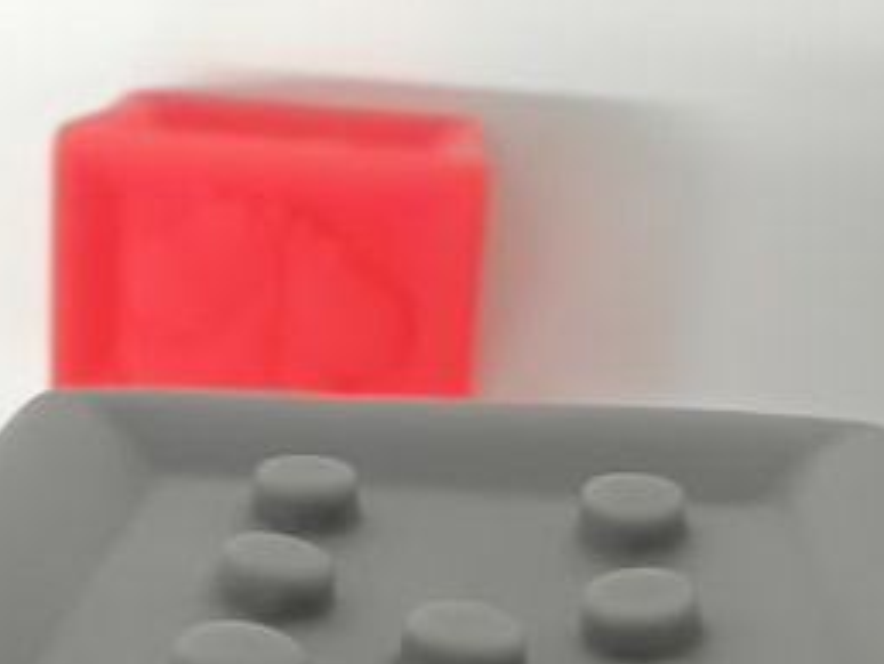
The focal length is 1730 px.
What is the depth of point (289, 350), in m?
0.223
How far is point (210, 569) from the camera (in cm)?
8.9
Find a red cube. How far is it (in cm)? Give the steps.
Pixel: (241, 241)
Edges: (56, 235), (477, 251)
Span in pixels = √((477 − 56)² + (251 − 235)²) = 421 px
Physical span ≈ 5.3 cm
Distance from the camera = focal length × physical span ÷ span in pixels = 1730 × 5.3 ÷ 421 = 21.8 cm
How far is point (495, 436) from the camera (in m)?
0.104
